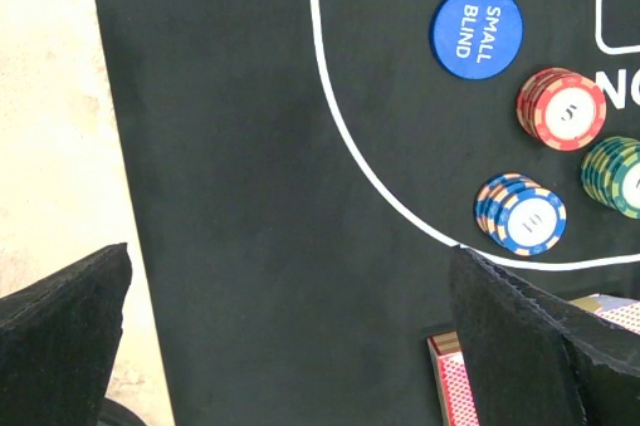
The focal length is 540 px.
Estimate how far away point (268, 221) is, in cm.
30.2
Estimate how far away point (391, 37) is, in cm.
28.3
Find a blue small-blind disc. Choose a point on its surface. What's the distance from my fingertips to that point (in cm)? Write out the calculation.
Where the fingertips would meet: pixel (288, 256), depth ≈ 14.8 cm
Blue small-blind disc: pixel (477, 25), depth ≈ 28.1 cm
Forward = object depth − fingertip depth = 28.1 − 14.8 = 13.3 cm
Right of the fingertips ≈ 9.1 cm
Down from the fingertips ≈ -9.8 cm
Total distance = √(forward² + right² + down²) = √(13.3² + 9.1² + (-9.8)²) = 18.9 cm
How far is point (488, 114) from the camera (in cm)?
29.8
